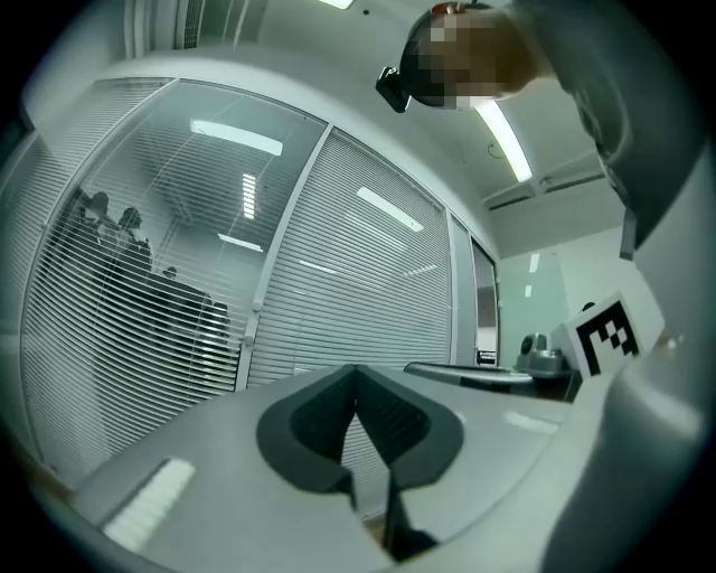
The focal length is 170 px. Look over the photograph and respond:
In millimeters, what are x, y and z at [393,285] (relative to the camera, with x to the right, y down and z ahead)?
(163, 3, 789)

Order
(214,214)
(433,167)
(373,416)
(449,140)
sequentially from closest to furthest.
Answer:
1. (373,416)
2. (214,214)
3. (433,167)
4. (449,140)

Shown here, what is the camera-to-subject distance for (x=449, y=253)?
111.3 centimetres

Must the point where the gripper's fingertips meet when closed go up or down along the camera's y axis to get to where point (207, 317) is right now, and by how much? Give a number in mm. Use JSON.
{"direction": "down", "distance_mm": 42}

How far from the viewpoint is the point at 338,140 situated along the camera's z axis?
79.6cm

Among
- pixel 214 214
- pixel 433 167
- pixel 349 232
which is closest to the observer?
pixel 214 214

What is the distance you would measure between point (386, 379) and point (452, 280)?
3.764 feet

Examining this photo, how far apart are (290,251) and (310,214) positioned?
0.183m

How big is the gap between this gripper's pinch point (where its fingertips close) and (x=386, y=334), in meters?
0.638

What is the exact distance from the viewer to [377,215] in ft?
2.713

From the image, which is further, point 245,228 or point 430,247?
point 430,247

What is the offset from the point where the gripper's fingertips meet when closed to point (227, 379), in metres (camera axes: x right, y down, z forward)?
(-0.404, 0.234, 0.285)

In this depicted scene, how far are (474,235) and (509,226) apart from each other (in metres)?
1.126

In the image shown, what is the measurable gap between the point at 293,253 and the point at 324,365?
41.5cm

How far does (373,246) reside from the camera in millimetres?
771

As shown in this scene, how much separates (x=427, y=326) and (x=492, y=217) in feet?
8.023

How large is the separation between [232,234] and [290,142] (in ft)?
1.778

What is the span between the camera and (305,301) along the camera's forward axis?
57.2cm

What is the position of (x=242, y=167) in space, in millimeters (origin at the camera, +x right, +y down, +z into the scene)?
(-457, -464, 504)

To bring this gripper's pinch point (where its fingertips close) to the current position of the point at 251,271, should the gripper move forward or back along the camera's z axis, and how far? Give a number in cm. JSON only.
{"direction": "forward", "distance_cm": 38.5}

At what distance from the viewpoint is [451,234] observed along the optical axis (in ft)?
3.856

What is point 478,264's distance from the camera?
60.67 inches

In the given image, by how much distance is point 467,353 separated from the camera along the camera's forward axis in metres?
1.039

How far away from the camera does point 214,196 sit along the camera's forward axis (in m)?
0.444

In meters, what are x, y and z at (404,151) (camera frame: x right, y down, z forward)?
(0.357, -1.048, 1.095)

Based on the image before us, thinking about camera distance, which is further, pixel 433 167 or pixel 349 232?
pixel 433 167
